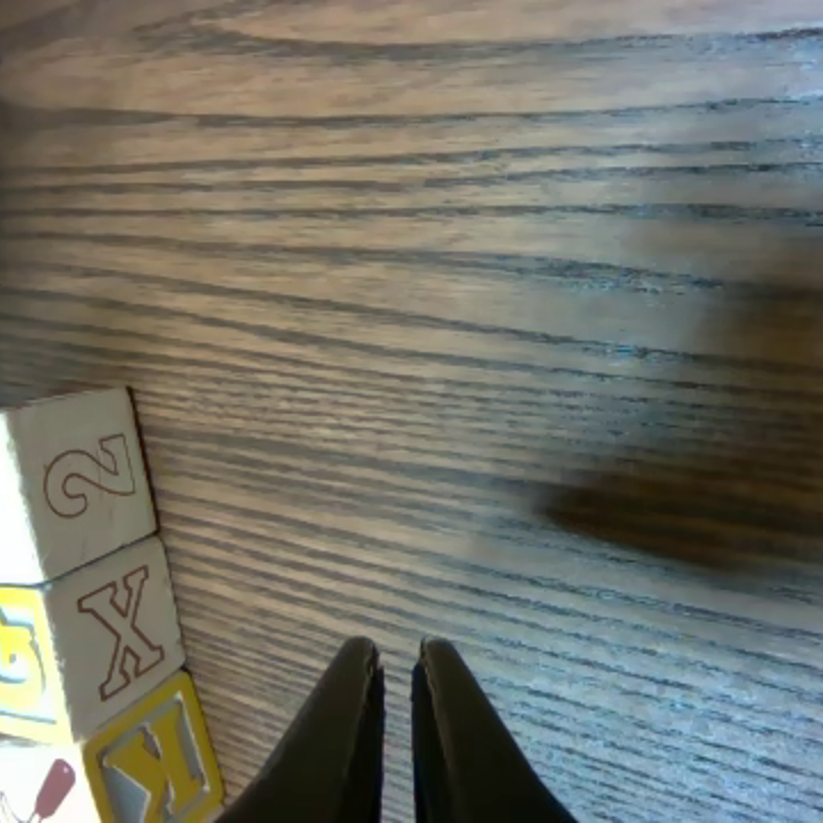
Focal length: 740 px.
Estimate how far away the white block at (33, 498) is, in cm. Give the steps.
Physical size ≈ 3.0 cm
Endpoints: (16, 407), (50, 580)
Apparent size = √((50 − 16)² + (580 − 407)²) = 176 px
Depth = focal length × physical size ÷ apparent size = 740 × 3.0 ÷ 176 = 12.6 cm
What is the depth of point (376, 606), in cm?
13.3
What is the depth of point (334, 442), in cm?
13.1
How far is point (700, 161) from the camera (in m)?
0.098
